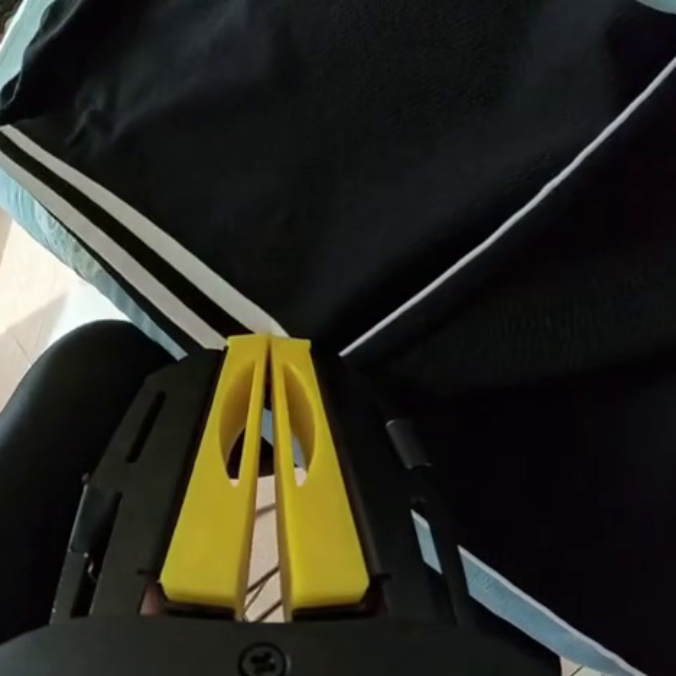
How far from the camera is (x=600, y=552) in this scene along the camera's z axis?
0.118 meters

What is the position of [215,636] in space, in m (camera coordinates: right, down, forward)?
(-0.015, 0.040, 0.044)

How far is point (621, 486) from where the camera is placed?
0.118m

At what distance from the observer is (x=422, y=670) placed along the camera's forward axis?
44mm

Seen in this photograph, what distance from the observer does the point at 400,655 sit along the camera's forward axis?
4.6 centimetres

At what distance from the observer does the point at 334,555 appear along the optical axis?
0.214 ft

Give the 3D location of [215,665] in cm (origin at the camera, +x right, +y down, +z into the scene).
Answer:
(-1.4, 4.2, 4.1)

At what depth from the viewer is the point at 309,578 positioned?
61 mm

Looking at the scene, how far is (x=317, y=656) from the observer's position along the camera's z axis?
0.145 feet

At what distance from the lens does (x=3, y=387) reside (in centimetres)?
160.2

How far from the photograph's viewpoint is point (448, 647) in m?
0.047

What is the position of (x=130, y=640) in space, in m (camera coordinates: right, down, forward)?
(-0.026, 0.041, 0.040)
